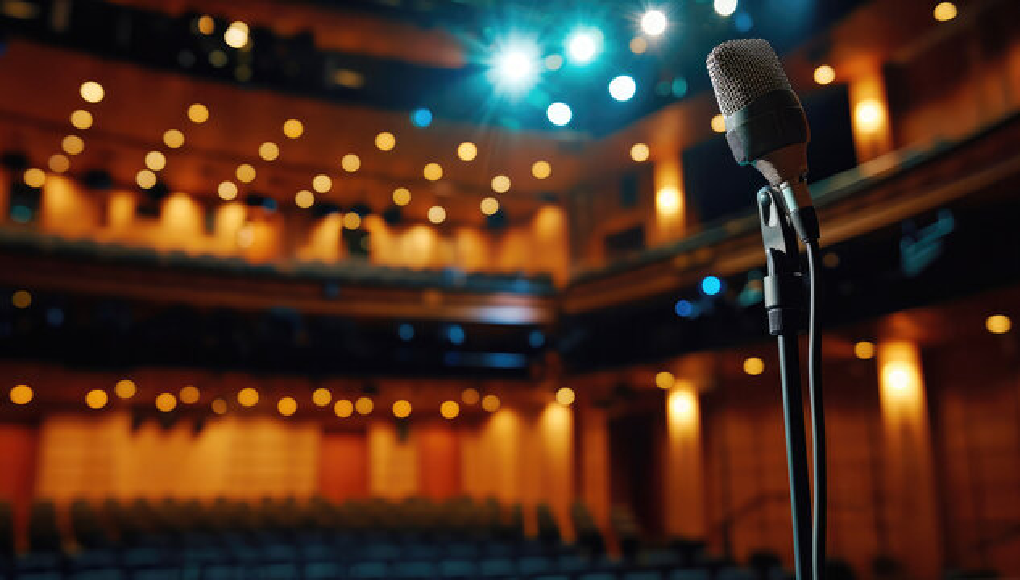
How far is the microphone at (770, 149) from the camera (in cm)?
133.5
